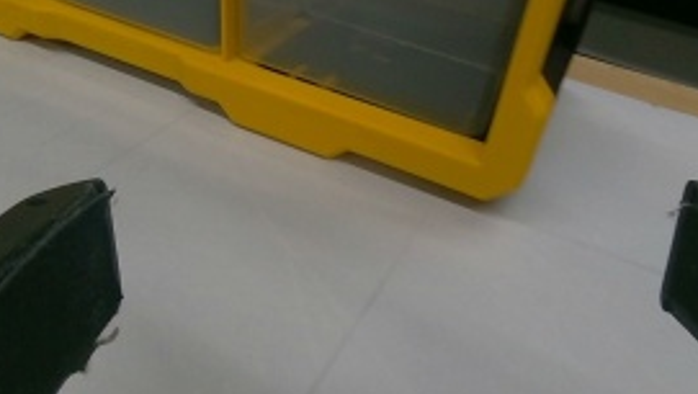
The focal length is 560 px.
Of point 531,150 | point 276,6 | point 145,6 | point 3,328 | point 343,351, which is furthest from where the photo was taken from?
point 145,6

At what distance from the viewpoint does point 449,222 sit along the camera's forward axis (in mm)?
215

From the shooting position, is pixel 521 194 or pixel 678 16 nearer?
pixel 521 194

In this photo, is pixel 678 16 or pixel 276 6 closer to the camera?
pixel 276 6

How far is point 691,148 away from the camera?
274mm

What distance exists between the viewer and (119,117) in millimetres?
246

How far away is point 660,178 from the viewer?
9.88 inches

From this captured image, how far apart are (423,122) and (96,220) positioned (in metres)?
0.159

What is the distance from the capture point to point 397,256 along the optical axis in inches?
7.84

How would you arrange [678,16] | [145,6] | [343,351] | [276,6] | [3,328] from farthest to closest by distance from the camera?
[678,16], [145,6], [276,6], [343,351], [3,328]

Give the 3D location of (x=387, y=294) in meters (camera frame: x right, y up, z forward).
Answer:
(0.013, -0.032, 0.185)

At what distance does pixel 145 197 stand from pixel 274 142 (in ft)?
0.197

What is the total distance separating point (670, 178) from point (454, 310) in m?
0.138

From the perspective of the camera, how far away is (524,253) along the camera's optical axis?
0.677 ft

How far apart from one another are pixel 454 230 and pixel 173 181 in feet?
0.359

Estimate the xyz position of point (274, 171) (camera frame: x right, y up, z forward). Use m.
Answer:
(-0.030, 0.011, 0.228)

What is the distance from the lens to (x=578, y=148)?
26.2 centimetres

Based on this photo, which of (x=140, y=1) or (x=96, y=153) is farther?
(x=140, y=1)

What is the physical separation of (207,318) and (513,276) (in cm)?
10.4

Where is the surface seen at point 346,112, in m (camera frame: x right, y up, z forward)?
(-0.001, 0.034, 0.221)

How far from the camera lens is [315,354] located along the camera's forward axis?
16.5 centimetres

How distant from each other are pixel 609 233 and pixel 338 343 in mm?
120

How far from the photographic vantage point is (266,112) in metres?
0.236
